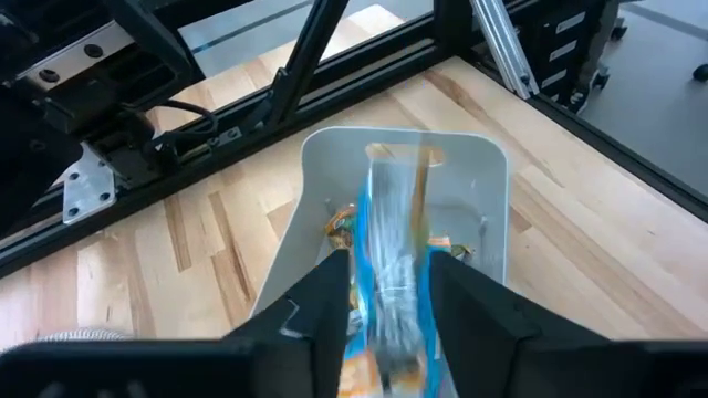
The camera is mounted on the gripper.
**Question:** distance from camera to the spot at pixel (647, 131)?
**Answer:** 133.1 cm

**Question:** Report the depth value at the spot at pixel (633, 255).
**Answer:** 24.6 cm

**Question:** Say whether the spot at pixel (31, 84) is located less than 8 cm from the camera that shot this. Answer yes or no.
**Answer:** No

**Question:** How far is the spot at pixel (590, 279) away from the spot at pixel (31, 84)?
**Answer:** 32.2 cm

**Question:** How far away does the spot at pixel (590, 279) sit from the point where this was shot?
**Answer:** 24.3 cm

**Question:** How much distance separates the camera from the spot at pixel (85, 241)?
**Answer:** 34.3 cm

